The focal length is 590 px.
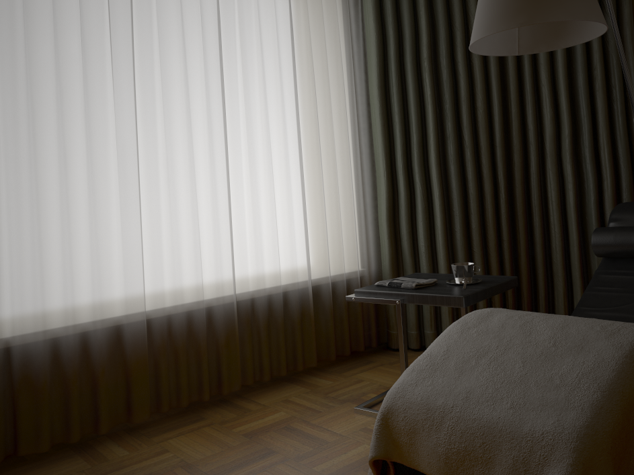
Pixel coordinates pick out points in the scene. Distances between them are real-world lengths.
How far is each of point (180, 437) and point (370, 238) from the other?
60.1 inches

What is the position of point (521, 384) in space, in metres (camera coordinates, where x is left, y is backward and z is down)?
(-0.52, -1.54, 0.37)

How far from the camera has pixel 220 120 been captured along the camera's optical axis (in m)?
2.81

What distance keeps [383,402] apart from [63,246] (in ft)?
4.61

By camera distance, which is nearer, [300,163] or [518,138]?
[300,163]

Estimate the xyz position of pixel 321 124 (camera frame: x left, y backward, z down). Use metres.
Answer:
(-0.03, -3.25, -0.63)

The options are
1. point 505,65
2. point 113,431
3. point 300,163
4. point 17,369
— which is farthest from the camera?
point 505,65

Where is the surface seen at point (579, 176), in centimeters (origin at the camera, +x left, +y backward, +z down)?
(-151, -337, -35)

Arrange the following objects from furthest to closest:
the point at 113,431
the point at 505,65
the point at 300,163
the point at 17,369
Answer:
the point at 505,65
the point at 300,163
the point at 113,431
the point at 17,369

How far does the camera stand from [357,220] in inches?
136

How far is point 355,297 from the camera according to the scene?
2533mm

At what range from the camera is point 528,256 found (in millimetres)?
3435

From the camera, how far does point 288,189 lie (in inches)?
120

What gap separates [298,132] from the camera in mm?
3103

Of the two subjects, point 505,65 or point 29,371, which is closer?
point 29,371

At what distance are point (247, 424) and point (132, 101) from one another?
1.45m

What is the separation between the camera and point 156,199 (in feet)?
8.58

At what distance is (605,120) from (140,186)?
252cm

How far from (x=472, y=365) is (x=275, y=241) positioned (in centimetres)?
150

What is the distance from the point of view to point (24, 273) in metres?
2.29

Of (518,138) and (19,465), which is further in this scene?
(518,138)

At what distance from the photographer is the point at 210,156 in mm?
2765

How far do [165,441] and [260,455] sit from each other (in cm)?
44
